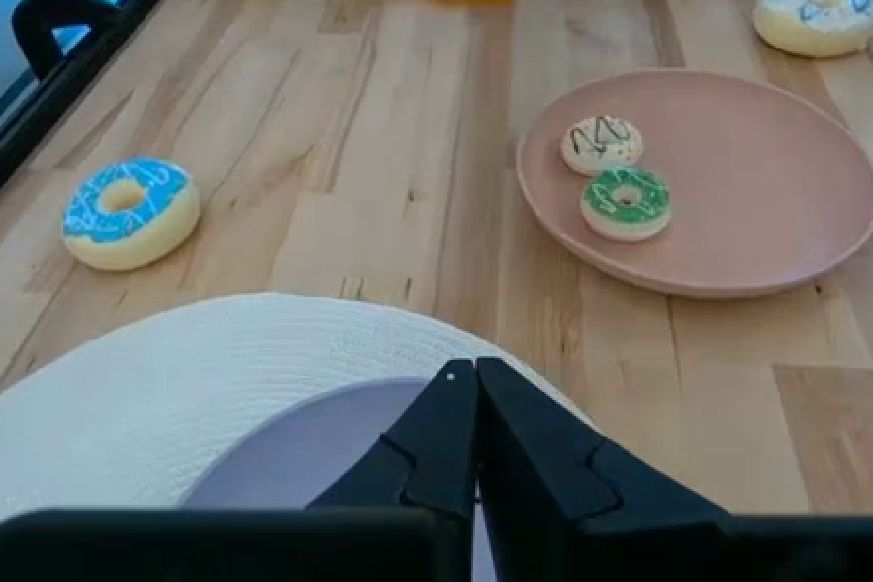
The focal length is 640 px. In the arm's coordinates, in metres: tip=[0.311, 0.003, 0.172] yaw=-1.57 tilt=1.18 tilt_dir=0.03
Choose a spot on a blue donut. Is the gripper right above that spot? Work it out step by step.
Blue donut: pixel (163, 181)
Going straight down, the gripper lands: below the image
Offset right in the image ≈ -0.180 m
Offset up in the image ≈ 0.263 m
Image right, in the arm's axes = (cos(yaw), sin(yaw)) = (cos(-1.57), sin(-1.57)) = (0.001, -1.000)
Image up, in the arm's axes = (-sin(yaw), cos(yaw)) = (1.000, 0.001)
Move = offset right × image right + offset up × image up = -0.180 × (0.001, -1.000) + 0.263 × (1.000, 0.001) = (0.263, 0.180) m
New position = tip + move = (0.311, 0.003) + (0.263, 0.180) = (0.574, 0.183) m
Length of the move = √(0.263² + 0.180²) = 0.319 m
Lined up (within 0.02 m)? 0.319 ≥ 0.02, so no
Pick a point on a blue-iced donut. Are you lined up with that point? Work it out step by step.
Blue-iced donut: pixel (131, 214)
Going straight down, the gripper lands: below the image
Offset right in the image ≈ -0.191 m
Offset up in the image ≈ 0.234 m
Image right, in the arm's axes = (cos(yaw), sin(yaw)) = (cos(-1.57), sin(-1.57)) = (0.001, -1.000)
Image up, in the arm's axes = (-sin(yaw), cos(yaw)) = (1.000, 0.001)
Move = offset right × image right + offset up × image up = -0.191 × (0.001, -1.000) + 0.234 × (1.000, 0.001) = (0.234, 0.191) m
New position = tip + move = (0.311, 0.003) + (0.234, 0.191) = (0.545, 0.194) m
Length of the move = √(0.234² + 0.191²) = 0.302 m
Lined up (within 0.02 m)? 0.302 ≥ 0.02, so no
